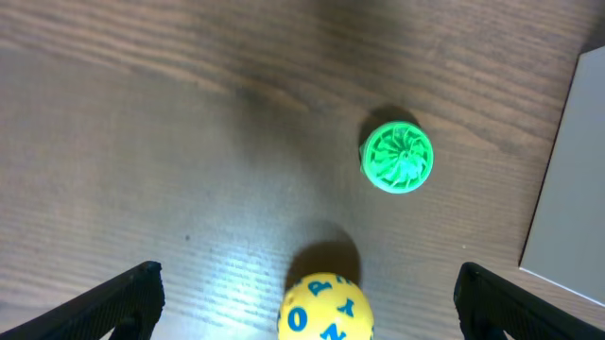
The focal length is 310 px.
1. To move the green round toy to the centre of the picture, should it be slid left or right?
Left.
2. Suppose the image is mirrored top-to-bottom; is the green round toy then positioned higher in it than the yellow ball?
No.
